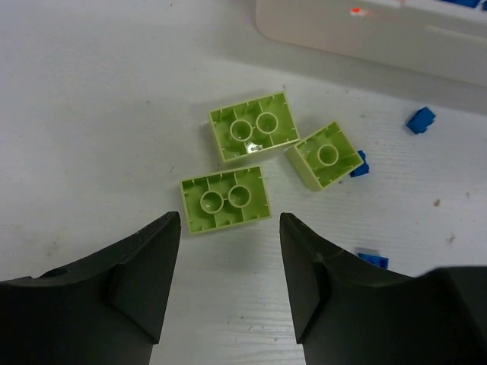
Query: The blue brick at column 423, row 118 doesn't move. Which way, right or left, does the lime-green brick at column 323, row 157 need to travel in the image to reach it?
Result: right
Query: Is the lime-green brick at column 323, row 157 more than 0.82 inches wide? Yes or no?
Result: yes
